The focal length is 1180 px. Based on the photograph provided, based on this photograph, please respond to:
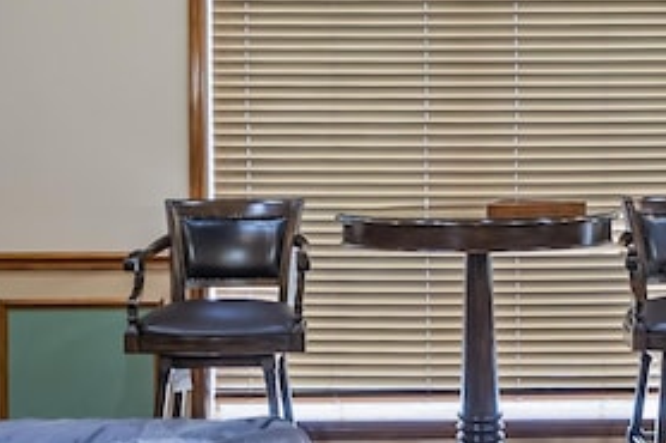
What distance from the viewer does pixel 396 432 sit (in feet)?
14.1

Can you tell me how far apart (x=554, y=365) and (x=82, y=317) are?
1.73 meters

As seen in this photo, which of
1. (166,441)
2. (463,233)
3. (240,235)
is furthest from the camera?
(240,235)

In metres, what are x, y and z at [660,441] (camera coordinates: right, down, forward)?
(0.98, 0.66, 3.48)

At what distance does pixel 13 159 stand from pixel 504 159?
180cm

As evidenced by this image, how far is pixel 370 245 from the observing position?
3459mm

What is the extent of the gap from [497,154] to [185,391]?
1.41 m

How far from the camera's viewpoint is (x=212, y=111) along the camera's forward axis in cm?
444

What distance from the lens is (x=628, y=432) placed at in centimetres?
401

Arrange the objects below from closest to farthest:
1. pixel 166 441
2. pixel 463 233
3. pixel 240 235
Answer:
pixel 166 441 → pixel 463 233 → pixel 240 235

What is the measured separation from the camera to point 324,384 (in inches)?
175

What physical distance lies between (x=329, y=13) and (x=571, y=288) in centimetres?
137

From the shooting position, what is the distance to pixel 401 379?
4.41 metres

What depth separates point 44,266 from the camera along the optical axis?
4.41 m

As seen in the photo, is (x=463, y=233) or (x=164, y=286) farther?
(x=164, y=286)

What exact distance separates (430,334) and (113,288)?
3.82 ft

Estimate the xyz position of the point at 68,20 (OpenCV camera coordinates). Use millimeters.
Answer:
(-961, -738, 4396)

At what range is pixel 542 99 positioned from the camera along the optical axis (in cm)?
432

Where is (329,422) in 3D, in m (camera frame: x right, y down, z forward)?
(-0.01, 0.73, 4.37)

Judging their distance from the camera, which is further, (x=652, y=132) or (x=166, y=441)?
(x=652, y=132)

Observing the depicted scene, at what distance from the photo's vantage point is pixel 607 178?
4.31 m

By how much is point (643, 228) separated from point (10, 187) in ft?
7.48
